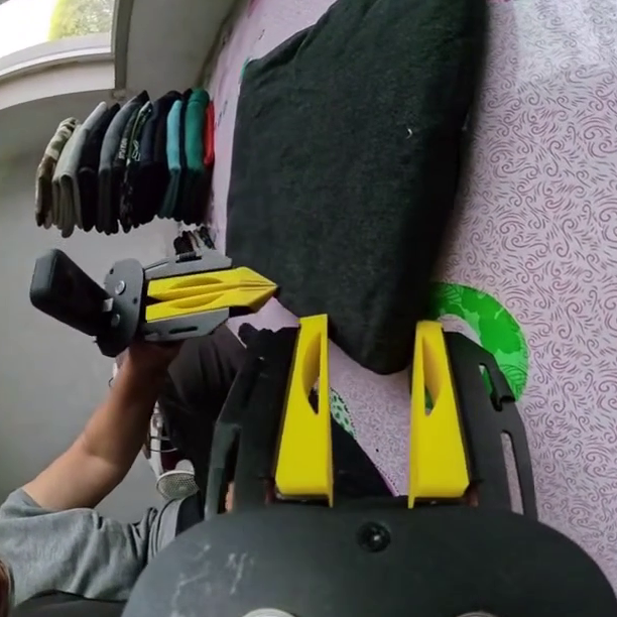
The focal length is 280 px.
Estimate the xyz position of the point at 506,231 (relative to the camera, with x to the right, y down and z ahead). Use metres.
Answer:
(0.127, -0.053, 0.151)

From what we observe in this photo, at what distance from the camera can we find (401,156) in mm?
167

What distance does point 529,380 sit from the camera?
0.146m

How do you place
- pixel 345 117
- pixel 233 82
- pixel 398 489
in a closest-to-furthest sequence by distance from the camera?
pixel 345 117 → pixel 398 489 → pixel 233 82

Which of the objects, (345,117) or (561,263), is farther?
(345,117)

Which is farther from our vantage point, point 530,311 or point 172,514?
point 172,514

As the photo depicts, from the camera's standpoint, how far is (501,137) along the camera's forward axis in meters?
0.141

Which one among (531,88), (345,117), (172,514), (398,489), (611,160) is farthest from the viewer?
(172,514)

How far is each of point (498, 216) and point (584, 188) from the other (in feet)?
0.201

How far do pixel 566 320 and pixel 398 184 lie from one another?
139 millimetres

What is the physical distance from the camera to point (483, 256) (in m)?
0.169

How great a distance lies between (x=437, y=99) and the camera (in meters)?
0.139

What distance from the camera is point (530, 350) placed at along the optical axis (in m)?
0.144

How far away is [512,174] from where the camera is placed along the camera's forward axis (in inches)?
5.53

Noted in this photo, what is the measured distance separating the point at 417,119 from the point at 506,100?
2.66 inches

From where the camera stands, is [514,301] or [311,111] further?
[311,111]

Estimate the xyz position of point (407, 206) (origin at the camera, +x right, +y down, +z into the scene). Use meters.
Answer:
(0.062, -0.068, 0.171)

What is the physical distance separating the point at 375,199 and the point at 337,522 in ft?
0.631

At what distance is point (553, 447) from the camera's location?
12.8 cm

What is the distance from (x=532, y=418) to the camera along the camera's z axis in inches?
5.65

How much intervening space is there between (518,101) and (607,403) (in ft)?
0.673

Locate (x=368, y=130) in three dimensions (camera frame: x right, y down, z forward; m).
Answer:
(0.039, -0.134, 0.188)

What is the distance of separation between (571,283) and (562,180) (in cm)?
6.4
